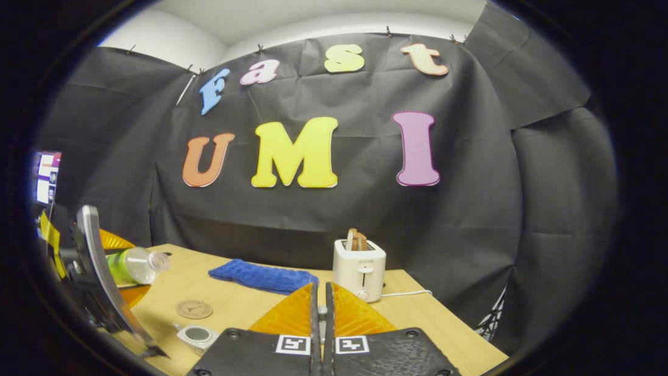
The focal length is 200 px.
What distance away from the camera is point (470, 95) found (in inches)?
22.77

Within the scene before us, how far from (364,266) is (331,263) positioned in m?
0.271

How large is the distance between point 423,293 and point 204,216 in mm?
888

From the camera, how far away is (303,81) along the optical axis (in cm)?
80.3

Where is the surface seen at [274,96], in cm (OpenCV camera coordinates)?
(-27.2, -49.2, 80.9)

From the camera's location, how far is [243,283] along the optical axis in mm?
480

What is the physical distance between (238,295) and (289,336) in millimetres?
497

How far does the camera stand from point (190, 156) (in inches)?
31.83

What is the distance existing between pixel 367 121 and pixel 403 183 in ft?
0.978

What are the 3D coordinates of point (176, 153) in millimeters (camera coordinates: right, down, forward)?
(-885, -238, 832)

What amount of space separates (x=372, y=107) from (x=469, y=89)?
457mm

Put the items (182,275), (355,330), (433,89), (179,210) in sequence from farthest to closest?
(179,210)
(433,89)
(182,275)
(355,330)

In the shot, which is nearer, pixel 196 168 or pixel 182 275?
pixel 182 275

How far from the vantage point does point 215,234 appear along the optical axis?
27.75 inches

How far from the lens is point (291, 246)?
67.0cm

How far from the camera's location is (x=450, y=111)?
0.597 metres

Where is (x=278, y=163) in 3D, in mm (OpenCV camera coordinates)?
(-211, -107, 724)

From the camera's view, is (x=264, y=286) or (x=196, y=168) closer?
(x=264, y=286)

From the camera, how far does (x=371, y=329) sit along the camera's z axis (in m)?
0.072

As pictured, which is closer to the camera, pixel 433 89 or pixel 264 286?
pixel 264 286

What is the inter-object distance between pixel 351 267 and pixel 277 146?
1.867 ft

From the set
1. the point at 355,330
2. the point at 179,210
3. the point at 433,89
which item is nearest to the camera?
the point at 355,330

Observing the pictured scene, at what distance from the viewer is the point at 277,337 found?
0.194 feet
